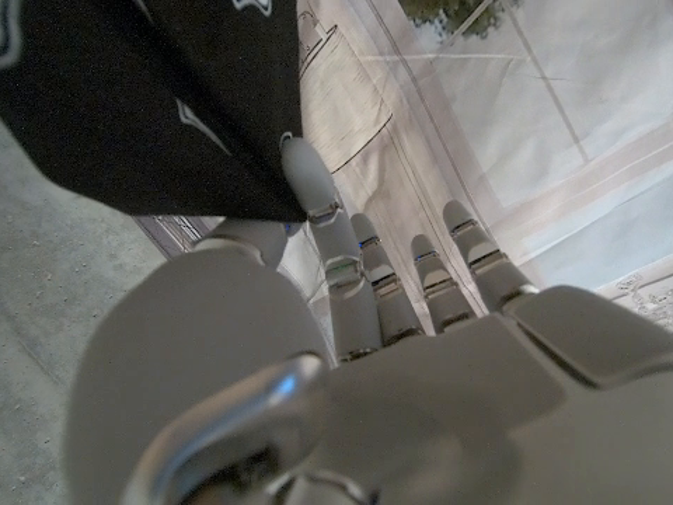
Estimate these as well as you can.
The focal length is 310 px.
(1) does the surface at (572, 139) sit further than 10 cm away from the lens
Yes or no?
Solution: yes
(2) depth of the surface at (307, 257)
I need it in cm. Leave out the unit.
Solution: 53
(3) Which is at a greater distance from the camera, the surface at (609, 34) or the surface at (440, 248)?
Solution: surface at (440, 248)
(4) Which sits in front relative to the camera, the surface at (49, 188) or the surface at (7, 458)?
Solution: surface at (7, 458)
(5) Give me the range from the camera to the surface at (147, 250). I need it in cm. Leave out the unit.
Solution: 73
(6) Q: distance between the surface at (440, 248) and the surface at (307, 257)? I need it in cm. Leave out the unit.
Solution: 24
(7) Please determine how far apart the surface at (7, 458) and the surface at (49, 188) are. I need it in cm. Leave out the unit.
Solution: 42
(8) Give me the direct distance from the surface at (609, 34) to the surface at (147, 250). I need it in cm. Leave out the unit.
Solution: 82
